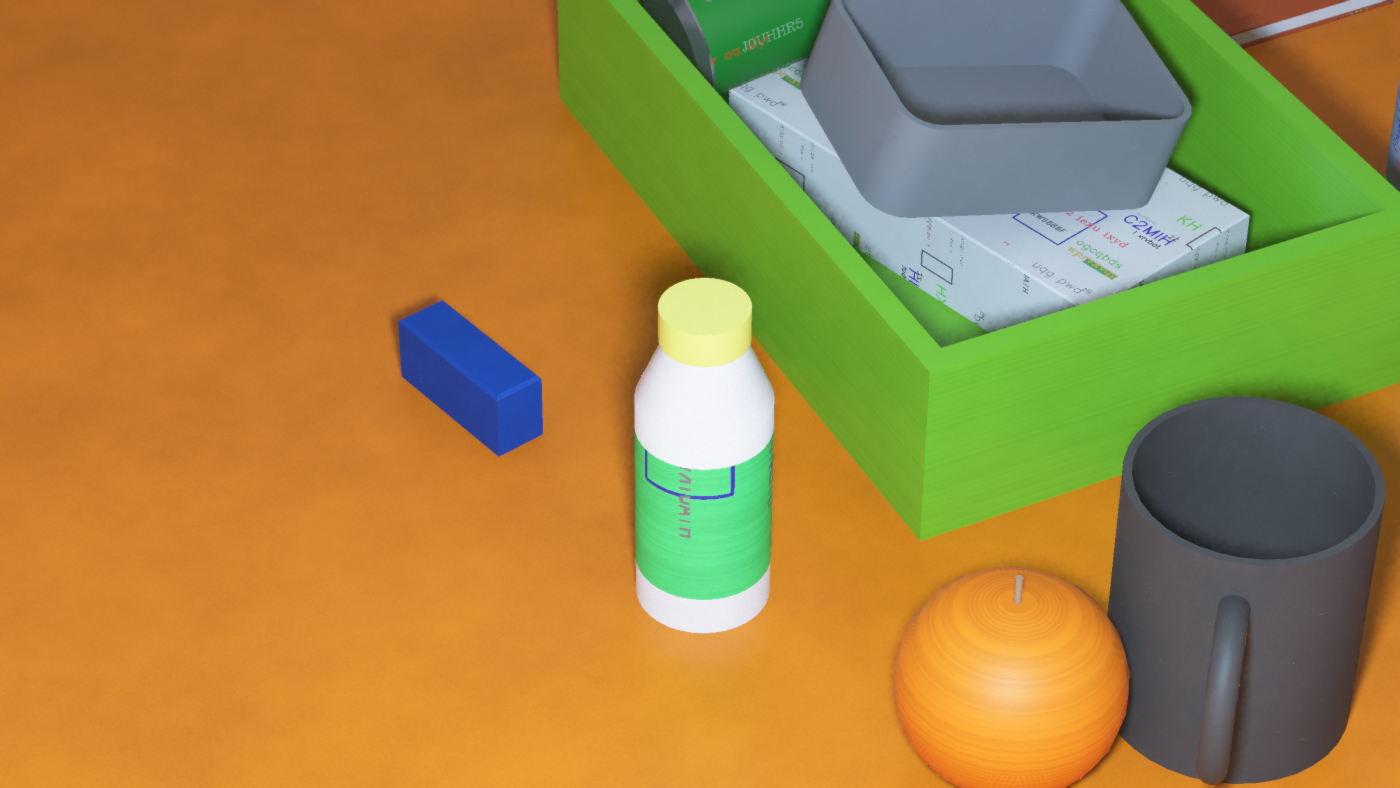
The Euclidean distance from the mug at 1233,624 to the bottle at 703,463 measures 0.18 m.
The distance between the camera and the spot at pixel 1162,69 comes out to 1.33 m.
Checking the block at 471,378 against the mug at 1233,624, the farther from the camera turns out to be the block.
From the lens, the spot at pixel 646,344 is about 1.33 m away.
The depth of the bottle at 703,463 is 1.17 m.
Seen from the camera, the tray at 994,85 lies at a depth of 1.36 m.
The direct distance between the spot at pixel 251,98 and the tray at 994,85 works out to 0.31 m.
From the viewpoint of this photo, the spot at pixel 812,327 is 1.28 m away.
